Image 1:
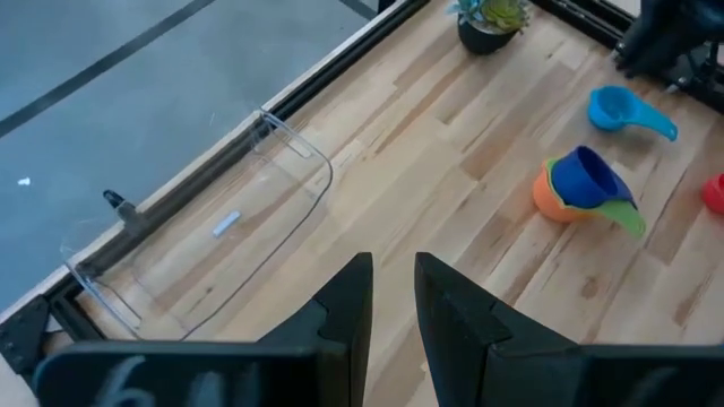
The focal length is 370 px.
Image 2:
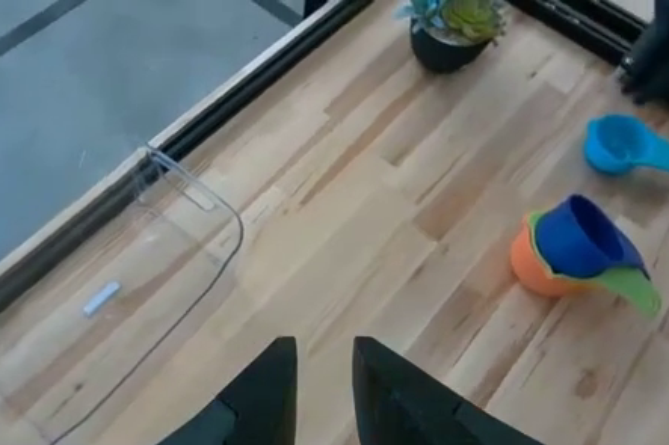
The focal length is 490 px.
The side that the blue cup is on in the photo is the right.
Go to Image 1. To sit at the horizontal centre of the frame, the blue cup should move left.
